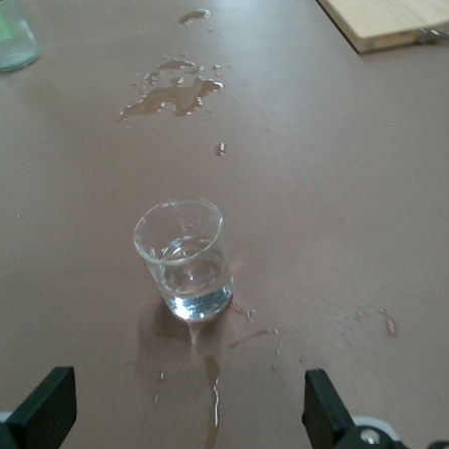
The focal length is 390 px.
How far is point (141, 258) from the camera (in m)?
0.275
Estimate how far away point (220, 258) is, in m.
0.241
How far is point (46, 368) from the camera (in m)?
0.229
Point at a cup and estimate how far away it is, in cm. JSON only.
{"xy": [177, 235], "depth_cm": 28.4}
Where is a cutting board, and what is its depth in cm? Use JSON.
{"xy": [377, 19], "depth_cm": 44.1}
